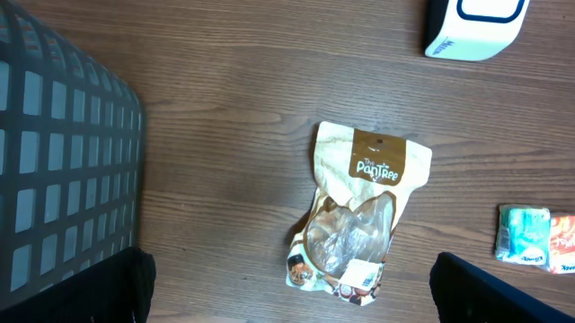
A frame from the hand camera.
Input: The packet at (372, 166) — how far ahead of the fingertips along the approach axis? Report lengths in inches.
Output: 10 in
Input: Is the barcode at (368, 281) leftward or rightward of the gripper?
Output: Right
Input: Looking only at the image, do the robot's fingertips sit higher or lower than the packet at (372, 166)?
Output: Lower
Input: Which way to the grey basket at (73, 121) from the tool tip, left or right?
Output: Left
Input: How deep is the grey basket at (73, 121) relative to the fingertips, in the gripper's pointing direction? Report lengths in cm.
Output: 14 cm
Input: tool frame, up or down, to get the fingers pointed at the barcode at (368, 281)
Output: Down
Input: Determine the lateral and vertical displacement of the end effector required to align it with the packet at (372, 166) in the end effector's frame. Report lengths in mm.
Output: 100 mm right, 88 mm down
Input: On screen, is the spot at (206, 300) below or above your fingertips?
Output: Below
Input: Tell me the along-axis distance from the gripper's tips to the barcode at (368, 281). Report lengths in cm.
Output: 20 cm
